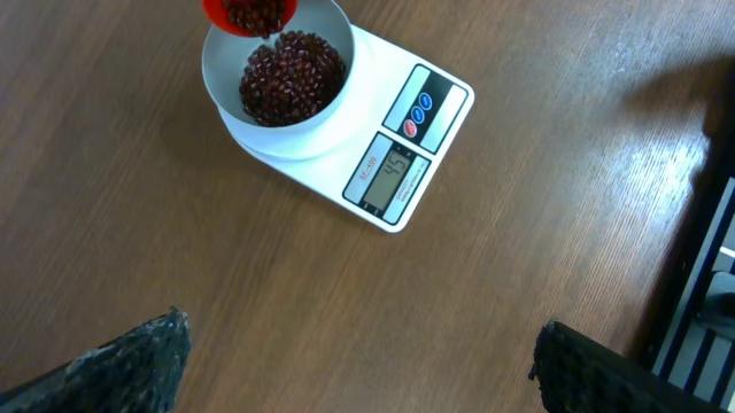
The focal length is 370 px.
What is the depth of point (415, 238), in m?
0.342
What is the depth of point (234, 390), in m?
0.336
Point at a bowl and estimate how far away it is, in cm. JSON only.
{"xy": [319, 18], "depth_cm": 31.2}
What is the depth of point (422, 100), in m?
0.339
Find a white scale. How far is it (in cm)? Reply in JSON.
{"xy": [365, 158], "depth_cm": 33.3}
